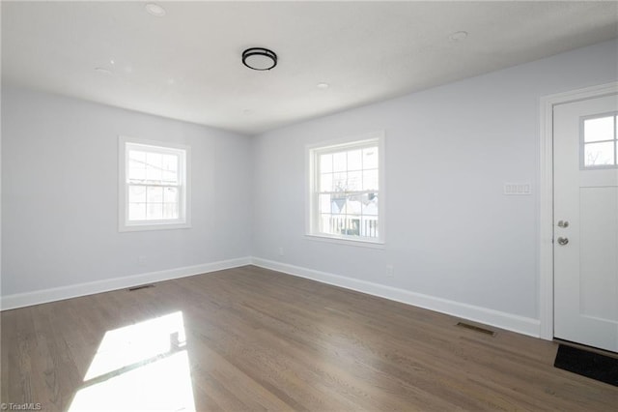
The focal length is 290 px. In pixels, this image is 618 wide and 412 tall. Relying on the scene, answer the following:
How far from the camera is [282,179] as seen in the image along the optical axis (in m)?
5.33

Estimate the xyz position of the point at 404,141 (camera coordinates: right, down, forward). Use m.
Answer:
(1.22, -0.83, 3.71)

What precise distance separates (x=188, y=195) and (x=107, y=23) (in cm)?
311

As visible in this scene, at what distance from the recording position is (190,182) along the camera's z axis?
5.04 metres

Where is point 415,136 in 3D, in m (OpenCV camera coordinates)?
(1.33, -0.86, 3.61)

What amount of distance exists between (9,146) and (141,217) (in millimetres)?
1717

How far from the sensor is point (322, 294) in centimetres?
397

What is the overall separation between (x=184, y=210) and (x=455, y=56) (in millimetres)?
4448

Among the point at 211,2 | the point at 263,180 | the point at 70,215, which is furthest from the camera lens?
the point at 263,180

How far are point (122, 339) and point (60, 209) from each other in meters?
2.25

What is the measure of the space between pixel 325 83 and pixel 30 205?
12.9 ft

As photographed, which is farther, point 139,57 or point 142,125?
point 142,125

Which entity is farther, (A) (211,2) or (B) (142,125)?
(B) (142,125)

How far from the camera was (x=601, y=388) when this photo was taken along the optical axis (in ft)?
6.42

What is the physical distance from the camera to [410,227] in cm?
366

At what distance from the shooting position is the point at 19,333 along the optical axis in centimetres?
276

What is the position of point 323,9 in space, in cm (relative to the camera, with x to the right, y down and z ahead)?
(11, -140, 206)

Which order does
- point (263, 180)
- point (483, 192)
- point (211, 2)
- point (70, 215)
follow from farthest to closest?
1. point (263, 180)
2. point (70, 215)
3. point (483, 192)
4. point (211, 2)

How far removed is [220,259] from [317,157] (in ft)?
8.66

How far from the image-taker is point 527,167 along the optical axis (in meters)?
2.82

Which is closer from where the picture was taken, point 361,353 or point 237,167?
point 361,353

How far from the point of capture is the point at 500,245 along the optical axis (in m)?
2.96

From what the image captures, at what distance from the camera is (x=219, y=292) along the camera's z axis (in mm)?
4043
